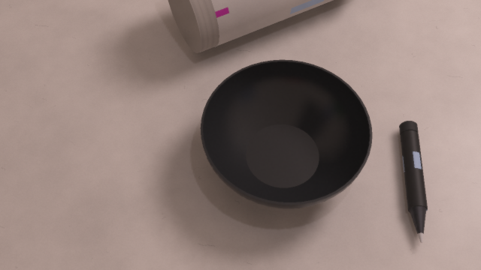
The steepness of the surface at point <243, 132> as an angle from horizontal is 35°.
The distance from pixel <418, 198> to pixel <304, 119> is 0.098 m.
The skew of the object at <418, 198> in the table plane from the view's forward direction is 2°.
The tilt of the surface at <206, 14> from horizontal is 54°.
